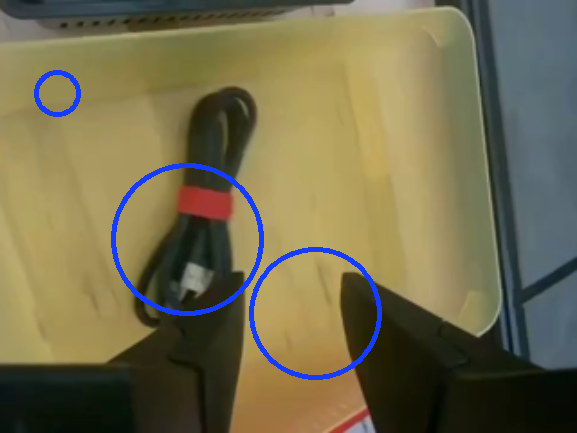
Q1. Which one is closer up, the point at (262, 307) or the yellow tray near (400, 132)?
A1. the point at (262, 307)

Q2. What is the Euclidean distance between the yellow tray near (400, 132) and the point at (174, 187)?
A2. 6.3 inches

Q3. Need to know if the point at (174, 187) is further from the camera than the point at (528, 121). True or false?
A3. false

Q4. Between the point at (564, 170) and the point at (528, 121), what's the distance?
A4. 15.2 inches

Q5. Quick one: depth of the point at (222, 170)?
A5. 7.6 inches

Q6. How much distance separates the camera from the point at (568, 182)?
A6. 82.1 inches

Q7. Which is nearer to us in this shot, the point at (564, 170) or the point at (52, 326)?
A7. the point at (52, 326)

